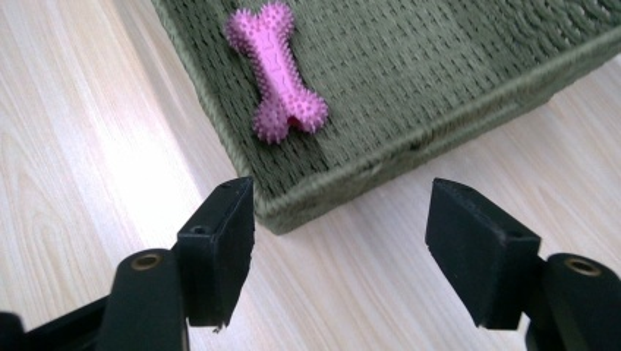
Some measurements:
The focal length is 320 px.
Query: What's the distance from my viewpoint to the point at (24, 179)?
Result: 26.3 cm
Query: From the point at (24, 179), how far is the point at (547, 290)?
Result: 34.9 cm
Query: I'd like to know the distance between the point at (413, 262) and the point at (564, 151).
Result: 15.7 cm
